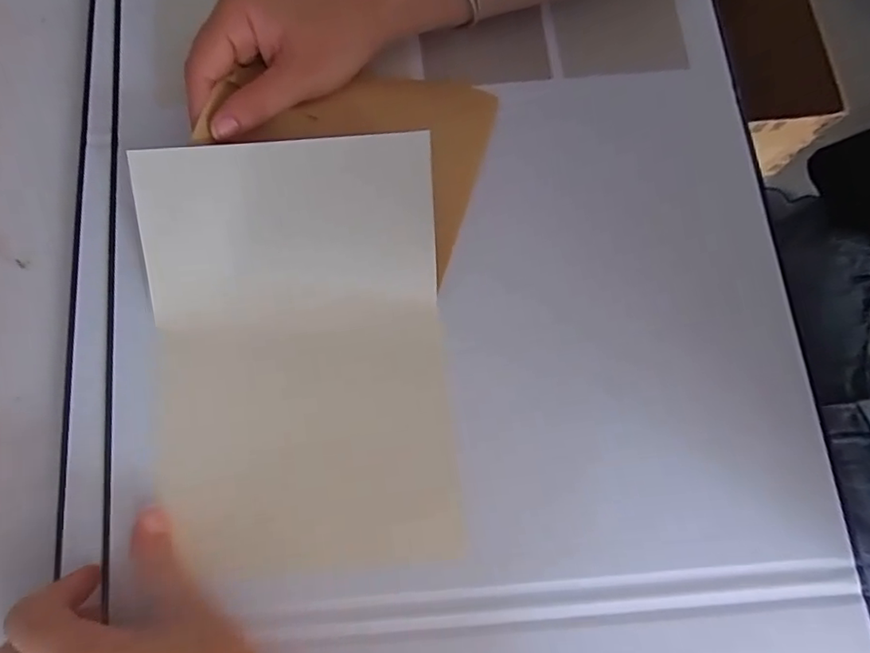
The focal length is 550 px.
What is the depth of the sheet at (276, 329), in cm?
29.6
